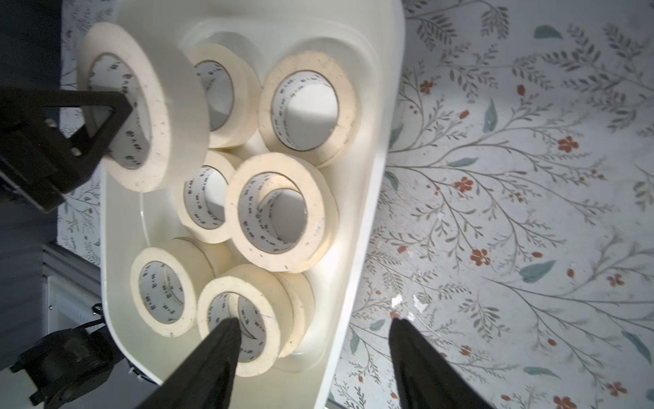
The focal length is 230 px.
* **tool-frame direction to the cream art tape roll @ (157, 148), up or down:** Up
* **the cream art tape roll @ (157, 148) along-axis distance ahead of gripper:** 12 centimetres
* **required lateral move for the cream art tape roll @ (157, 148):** Left
